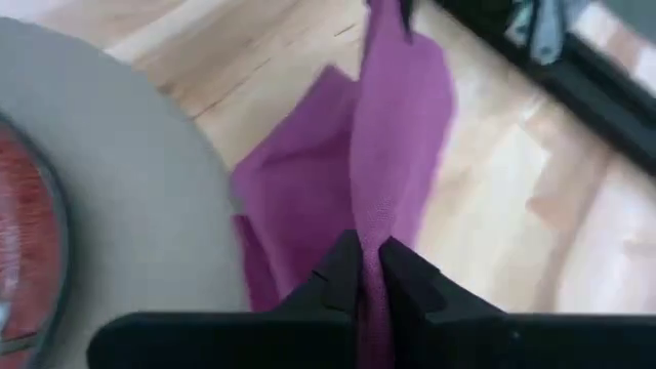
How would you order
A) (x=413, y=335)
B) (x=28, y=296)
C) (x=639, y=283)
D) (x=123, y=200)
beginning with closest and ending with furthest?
(x=413, y=335) < (x=28, y=296) < (x=123, y=200) < (x=639, y=283)

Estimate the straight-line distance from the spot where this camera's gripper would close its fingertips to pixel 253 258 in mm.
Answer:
102

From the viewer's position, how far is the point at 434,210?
0.807ft

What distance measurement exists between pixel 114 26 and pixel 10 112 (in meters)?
0.09

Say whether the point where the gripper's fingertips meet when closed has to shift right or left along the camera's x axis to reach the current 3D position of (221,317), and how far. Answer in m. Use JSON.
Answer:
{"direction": "left", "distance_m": 0.022}

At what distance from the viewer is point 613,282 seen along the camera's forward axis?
270mm

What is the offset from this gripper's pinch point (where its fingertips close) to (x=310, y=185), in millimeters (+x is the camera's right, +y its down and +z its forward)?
(-23, -19, 101)

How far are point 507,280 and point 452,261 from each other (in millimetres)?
47

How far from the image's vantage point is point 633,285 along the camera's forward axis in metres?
0.27

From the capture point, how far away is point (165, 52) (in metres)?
0.23

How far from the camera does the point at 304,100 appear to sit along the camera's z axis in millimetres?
243

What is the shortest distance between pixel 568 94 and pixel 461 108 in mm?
120

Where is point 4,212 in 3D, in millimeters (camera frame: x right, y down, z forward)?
(-164, 13, 165)

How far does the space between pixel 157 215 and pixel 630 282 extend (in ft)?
1.21

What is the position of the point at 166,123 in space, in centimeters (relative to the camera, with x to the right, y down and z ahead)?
(-10.7, -4.1, 21.5)

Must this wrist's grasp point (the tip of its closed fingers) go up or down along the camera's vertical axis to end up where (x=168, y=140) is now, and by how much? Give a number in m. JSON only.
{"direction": "up", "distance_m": 0.048}

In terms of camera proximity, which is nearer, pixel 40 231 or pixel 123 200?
pixel 40 231

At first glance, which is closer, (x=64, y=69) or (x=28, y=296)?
(x=28, y=296)

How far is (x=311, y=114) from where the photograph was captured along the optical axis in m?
0.23

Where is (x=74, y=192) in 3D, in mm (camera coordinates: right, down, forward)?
(-147, 4, 189)

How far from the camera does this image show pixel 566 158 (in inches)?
11.80

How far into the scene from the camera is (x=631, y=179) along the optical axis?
314mm

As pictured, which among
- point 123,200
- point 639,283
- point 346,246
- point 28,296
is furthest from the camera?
point 639,283

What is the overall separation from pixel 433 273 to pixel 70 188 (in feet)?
0.69

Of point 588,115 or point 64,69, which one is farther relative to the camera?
point 588,115

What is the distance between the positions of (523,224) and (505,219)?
16mm

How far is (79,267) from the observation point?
0.18m
